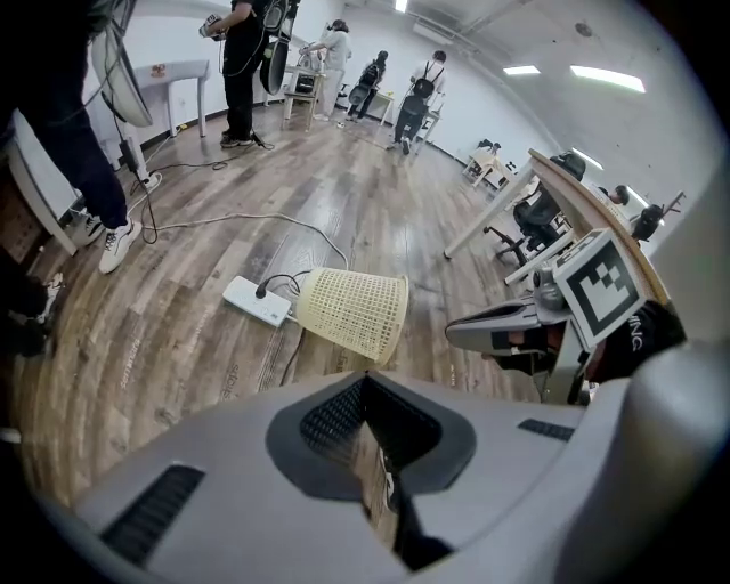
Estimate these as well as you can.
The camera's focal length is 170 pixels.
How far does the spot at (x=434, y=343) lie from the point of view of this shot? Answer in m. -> about 0.671 metres
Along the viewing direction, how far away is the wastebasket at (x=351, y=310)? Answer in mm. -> about 403 millimetres
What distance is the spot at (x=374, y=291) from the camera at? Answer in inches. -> about 16.2 inches
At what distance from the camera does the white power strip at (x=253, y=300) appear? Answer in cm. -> about 49.4 centimetres
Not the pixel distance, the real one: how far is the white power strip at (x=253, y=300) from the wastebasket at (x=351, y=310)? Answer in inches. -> about 13.3 inches
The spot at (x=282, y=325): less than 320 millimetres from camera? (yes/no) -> no
